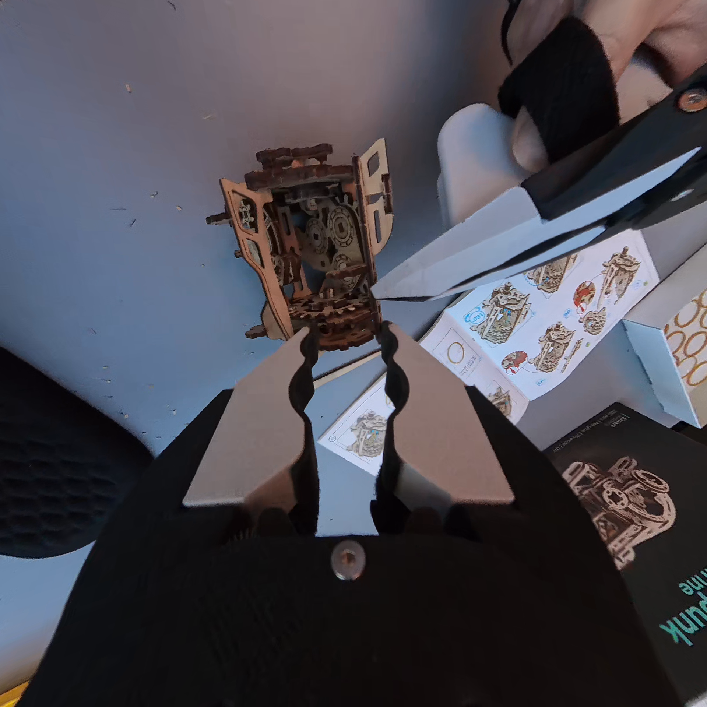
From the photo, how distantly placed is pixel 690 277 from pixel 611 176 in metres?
0.28

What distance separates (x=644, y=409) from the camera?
33.4 centimetres

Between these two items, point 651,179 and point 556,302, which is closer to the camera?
point 651,179

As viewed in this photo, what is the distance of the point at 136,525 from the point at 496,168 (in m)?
0.15

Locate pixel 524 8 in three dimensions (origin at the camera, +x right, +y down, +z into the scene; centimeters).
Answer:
(6.6, -13.2, 11.4)

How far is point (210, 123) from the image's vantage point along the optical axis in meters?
0.16

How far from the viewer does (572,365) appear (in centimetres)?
27.2

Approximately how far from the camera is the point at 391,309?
0.22 metres

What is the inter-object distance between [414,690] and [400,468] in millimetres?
36

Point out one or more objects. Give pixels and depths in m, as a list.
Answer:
- white box (681, 344): 0.303 m
- black box (631, 516): 0.243 m
- grey table (115, 134): 0.150 m
- wooden model (306, 245): 0.158 m

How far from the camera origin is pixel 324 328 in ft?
0.49

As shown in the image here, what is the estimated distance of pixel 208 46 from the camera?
14.5 cm

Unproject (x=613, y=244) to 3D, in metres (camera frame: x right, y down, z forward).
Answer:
(0.207, -0.087, 0.236)

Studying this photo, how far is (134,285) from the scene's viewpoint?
0.18m

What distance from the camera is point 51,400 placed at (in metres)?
0.18

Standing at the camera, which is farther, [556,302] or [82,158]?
[556,302]

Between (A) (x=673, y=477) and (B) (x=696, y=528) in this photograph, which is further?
(A) (x=673, y=477)

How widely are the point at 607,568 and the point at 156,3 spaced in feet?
0.83
